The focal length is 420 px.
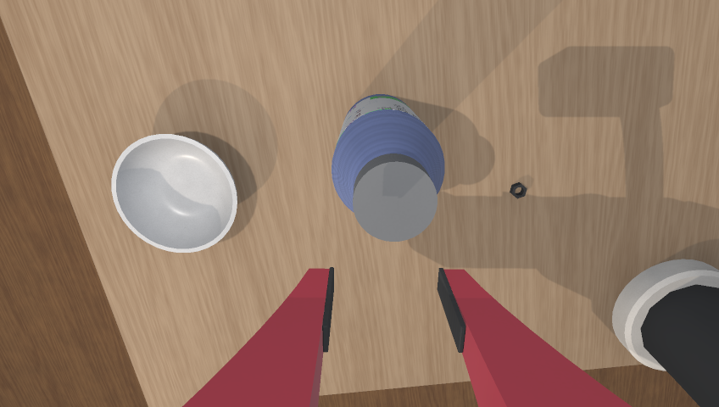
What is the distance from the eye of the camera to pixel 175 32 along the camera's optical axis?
0.876 ft

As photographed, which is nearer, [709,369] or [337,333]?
[709,369]

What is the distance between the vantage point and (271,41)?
26.8 centimetres

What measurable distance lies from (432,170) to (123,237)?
0.840ft

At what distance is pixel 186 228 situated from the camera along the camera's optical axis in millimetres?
300

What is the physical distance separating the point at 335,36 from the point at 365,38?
0.020m

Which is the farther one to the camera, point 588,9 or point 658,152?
point 658,152

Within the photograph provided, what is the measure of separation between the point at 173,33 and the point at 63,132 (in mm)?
107

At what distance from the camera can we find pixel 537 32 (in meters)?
0.265

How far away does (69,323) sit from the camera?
1452mm

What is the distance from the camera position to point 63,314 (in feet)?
4.724

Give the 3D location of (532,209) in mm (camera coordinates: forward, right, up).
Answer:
(304, 126, -5)

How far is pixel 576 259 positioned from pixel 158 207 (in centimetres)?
31.2

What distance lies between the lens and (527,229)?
30.9cm

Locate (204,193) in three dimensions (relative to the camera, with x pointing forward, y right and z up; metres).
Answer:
(0.298, -0.111, 0.007)

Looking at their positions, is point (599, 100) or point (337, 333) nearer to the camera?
point (599, 100)

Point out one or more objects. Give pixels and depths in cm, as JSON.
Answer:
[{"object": "bottle", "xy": [392, 177], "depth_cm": 14.4}, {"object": "nut", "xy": [521, 192], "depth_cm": 29.8}, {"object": "bowl", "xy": [174, 192], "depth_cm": 29.8}]

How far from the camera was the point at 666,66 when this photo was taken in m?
0.271
